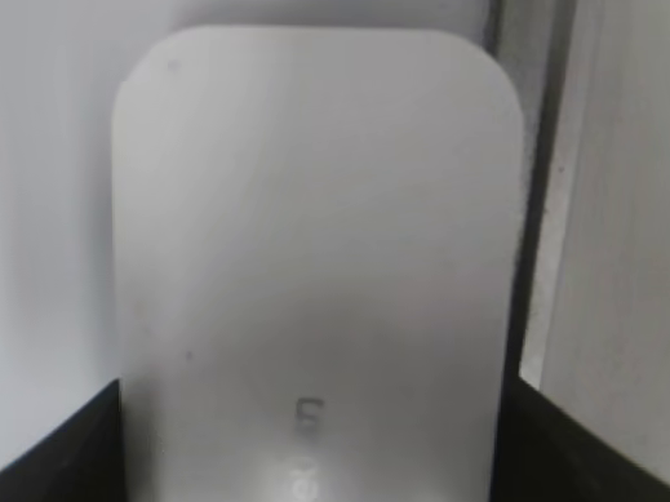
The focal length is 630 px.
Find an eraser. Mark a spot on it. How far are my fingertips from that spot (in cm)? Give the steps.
Where the fingertips would meet: pixel (311, 417), depth ~ 12.1 cm
Eraser: pixel (315, 296), depth ~ 9.5 cm
Forward = object depth - fingertip depth = 9.5 - 12.1 = -2.6 cm
Right of the fingertips ~ 0.1 cm
Down from the fingertips ~ -2.4 cm
Total distance = sqrt(forward**2 + right**2 + down**2) = sqrt((-2.6)**2 + 0.1**2 + (-2.4)**2) = 3.5 cm
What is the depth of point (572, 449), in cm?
9.1
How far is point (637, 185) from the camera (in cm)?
13.2
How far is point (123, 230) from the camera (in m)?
0.095
